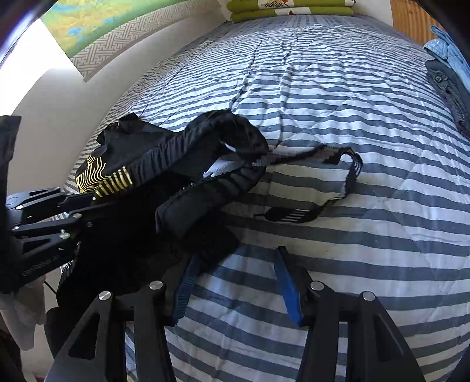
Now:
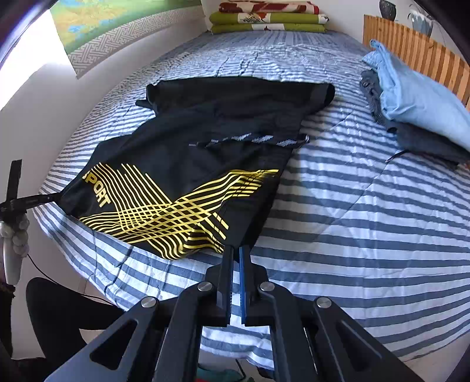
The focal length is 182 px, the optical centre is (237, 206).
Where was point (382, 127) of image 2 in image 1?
[467, 142]
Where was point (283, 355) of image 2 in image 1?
on the gripper
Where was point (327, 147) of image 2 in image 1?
[435, 176]
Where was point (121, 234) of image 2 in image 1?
hidden
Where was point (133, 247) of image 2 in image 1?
hidden
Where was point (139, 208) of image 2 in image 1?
hidden
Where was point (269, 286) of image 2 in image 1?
on the gripper
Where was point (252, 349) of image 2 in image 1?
out of view
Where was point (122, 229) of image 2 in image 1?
hidden
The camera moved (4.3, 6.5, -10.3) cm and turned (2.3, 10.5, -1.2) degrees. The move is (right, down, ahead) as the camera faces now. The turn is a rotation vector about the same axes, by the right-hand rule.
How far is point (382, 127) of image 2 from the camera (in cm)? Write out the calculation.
In image 1: (467, 142)
Lens distortion: too large to triangulate
Depth by eye ≈ 23.1 cm
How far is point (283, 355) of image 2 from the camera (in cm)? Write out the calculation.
In image 1: it moves with the camera, so can't triangulate
Depth by eye ≈ 4.1 cm
